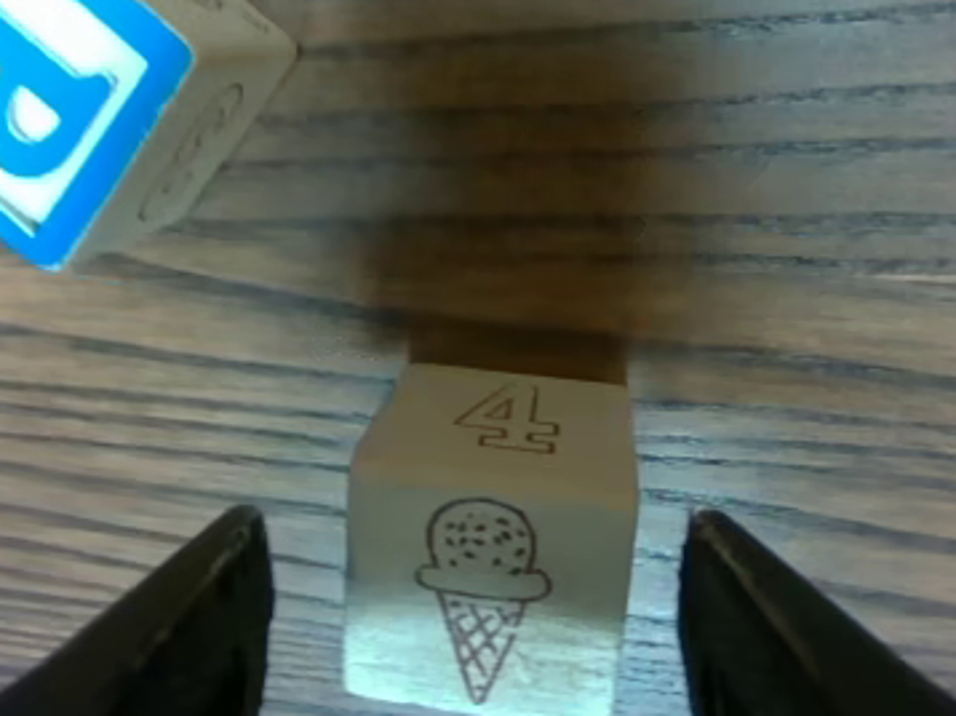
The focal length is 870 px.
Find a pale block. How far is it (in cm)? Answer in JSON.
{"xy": [492, 484], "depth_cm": 8.8}
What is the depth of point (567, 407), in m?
0.106
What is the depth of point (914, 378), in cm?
11.0
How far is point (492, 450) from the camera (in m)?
0.094
